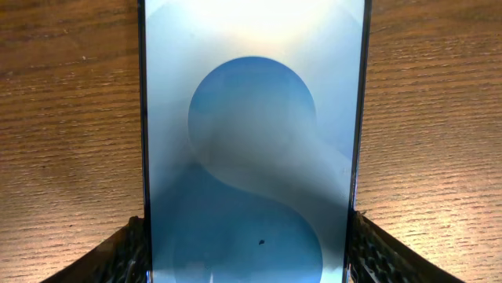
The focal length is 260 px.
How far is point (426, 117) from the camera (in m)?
0.099
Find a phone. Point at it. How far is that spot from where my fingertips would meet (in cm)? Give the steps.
Where the fingertips would meet: pixel (248, 232), depth ≈ 9.5 cm
Phone: pixel (253, 63), depth ≈ 8.2 cm
Forward = object depth - fingertip depth = 8.2 - 9.5 = -1.3 cm
Right of the fingertips ≈ 0.2 cm
Down from the fingertips ≈ -5.9 cm
Straight-line distance = sqrt(forward^2 + right^2 + down^2) = sqrt((-1.3)^2 + 0.2^2 + (-5.9)^2) = 6.0 cm
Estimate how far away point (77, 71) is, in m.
0.092
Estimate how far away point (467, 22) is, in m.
0.095
